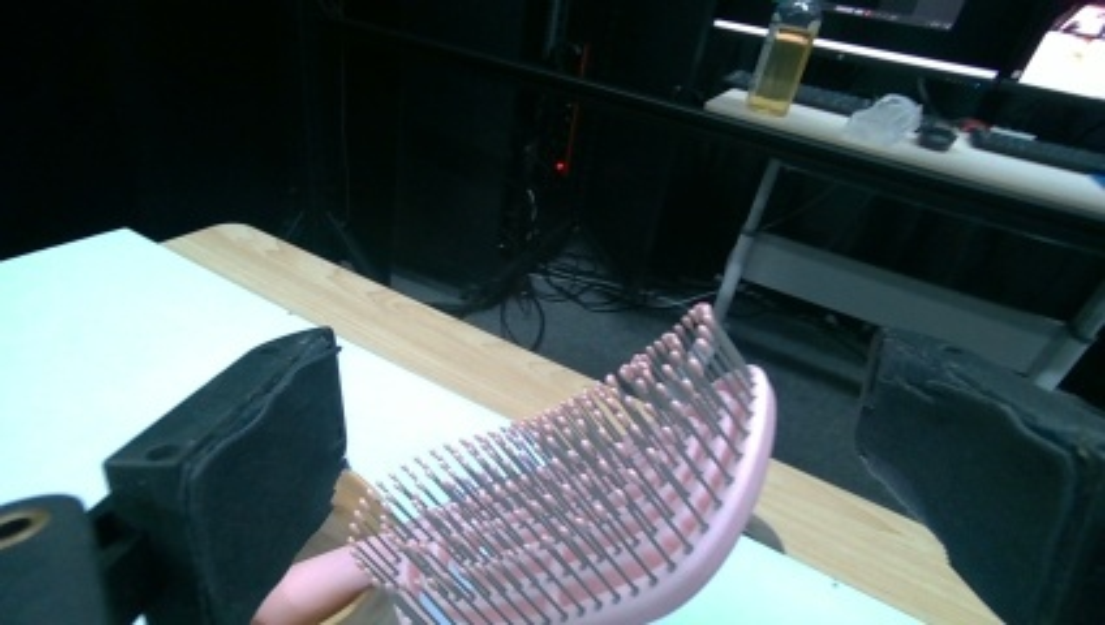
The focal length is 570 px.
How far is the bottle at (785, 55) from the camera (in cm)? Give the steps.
True span ≈ 7.7 cm
Edge pixels: (762, 48), (804, 62)
Apparent span = √((804 − 762)² + (62 − 48)²) = 44 px
Distance from the camera = focal length × true span / apparent span = 570 × 7.7 / 44 = 99.8 cm
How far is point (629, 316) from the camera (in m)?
1.754
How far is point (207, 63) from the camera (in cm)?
112.2
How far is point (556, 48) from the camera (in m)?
1.660
